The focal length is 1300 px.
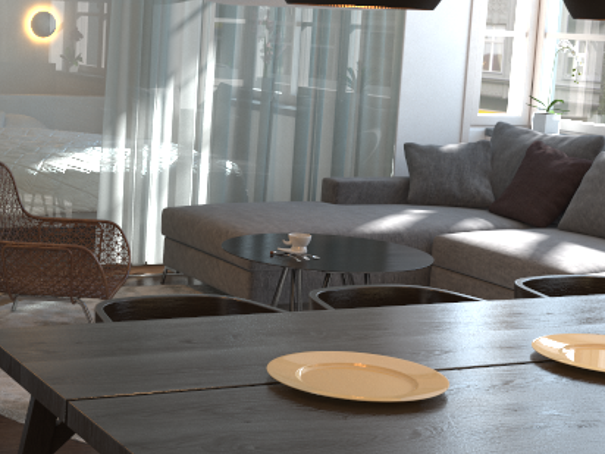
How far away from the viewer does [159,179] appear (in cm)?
687

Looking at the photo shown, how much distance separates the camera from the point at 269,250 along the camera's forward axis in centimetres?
522

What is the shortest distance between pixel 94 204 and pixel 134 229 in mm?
272

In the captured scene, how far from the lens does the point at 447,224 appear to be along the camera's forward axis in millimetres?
6553

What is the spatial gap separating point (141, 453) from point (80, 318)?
380 centimetres

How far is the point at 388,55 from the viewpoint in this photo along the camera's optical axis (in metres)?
7.48

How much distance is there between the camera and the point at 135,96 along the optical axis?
6.72 metres

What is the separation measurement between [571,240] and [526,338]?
10.5 ft

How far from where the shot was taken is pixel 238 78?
276 inches

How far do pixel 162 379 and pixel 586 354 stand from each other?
101 cm

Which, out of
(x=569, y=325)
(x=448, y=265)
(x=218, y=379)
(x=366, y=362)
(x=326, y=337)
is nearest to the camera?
(x=218, y=379)

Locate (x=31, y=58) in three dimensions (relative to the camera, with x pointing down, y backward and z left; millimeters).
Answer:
(-848, -6390, 1353)

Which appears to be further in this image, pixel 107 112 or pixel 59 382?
pixel 107 112

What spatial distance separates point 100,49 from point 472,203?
2132 mm

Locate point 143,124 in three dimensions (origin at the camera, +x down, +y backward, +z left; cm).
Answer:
(-54, -677, 83)

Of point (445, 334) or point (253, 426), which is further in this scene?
point (445, 334)

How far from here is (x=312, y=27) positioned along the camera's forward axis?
23.6 ft

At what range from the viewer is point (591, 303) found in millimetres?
3572

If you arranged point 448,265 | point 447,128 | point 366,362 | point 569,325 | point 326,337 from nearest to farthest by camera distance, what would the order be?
point 366,362 < point 326,337 < point 569,325 < point 448,265 < point 447,128

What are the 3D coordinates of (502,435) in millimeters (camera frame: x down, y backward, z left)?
(365, -2349, -345)

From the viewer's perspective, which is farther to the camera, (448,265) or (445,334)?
(448,265)

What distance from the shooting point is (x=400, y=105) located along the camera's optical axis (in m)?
7.58

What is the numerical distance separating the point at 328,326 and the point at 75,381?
79cm
